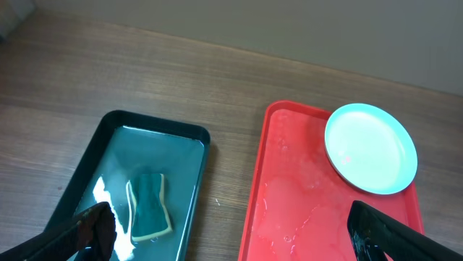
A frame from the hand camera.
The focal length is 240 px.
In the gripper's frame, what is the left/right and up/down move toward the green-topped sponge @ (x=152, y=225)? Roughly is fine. 11 centimetres left, then 19 centimetres down
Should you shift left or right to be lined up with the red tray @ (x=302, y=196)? right
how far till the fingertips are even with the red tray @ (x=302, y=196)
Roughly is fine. 24 centimetres
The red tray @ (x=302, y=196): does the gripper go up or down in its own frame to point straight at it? down
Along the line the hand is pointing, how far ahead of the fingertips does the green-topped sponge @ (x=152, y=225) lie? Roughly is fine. 17 centimetres
